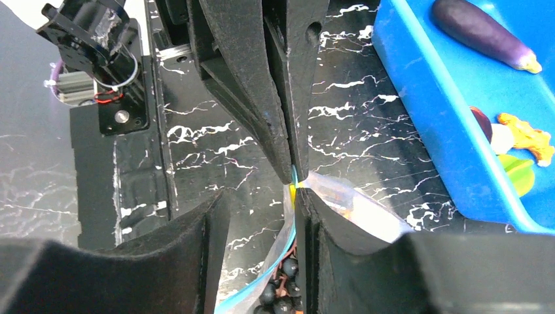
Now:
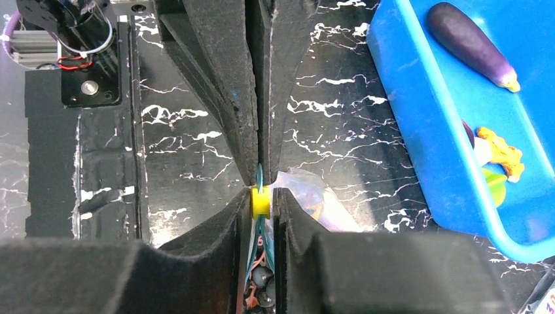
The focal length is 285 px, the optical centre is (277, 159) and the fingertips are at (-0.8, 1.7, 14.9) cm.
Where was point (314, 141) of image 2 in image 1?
[329, 144]
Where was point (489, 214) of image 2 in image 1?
[510, 201]
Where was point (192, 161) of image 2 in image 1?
[216, 174]
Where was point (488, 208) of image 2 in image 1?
[508, 194]
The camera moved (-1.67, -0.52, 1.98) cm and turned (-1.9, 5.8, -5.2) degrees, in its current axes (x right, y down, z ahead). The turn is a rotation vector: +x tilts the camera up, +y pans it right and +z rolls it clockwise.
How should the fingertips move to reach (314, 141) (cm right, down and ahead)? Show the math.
In image 1: (329, 144)
Lens distortion: small
Corrected for the turn = (329, 144) rotated by (1.9, -5.8, 5.2) degrees = (301, 138)
Shift in x = 301 - 314 = -13 px
Pixels from centre = 301 - 277 = 24 px
Depth = (focal length * move right - pixels from centre * move ahead) / shift = (285 * (-1.67) - 24 * 1.98) / (-13) = (-475.95 - 47.52) / (-13) = -523.47 / (-13) = 40.3 cm
Right of the camera = (x - centre x) * depth / focal length = (314 - 277) * 40.3 / 285 = 5.2 cm
Down from the camera = (y - centre y) * depth / focal length = (141 - 159) * 40.3 / 285 = -2.5 cm
Offset = (right, down, depth) - fingertips = (5.2, -2.5, 40.3) - (-0.8, 1.7, 14.9) = (6.0, -4.2, 25.4) cm
Between the fingers? no
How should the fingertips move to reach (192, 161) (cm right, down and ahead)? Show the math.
In image 1: (216, 174)
Lens distortion: small
Corrected for the turn = (216, 174) rotated by (1.9, -5.8, 5.2) degrees = (184, 158)
Shift in x = 184 - 192 = -8 px, too small to triangulate
Estimated depth ≈ 37.1 cm
Right of the camera = (x - centre x) * depth / focal length = (192 - 277) * 37.1 / 285 = -11.1 cm
Down from the camera = (y - centre y) * depth / focal length = (161 - 159) * 37.1 / 285 = 0.3 cm
Offset = (right, down, depth) - fingertips = (-11.1, 0.3, 37.1) - (-0.8, 1.7, 14.9) = (-10.3, -1.4, 22.2) cm
Between the fingers? no
